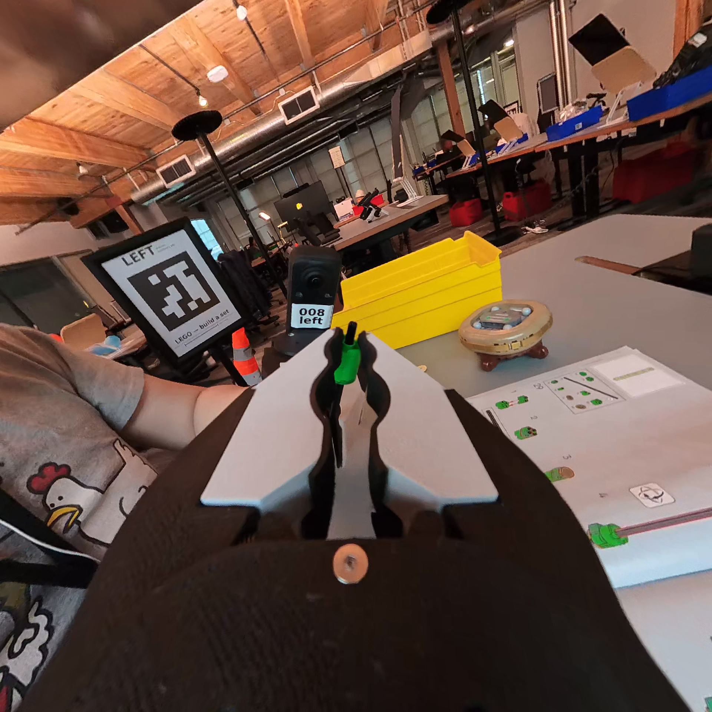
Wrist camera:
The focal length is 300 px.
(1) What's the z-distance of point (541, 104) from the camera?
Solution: 3.25 metres.
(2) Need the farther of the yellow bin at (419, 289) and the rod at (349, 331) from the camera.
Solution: The yellow bin.
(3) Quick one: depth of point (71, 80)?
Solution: 2.16 metres.
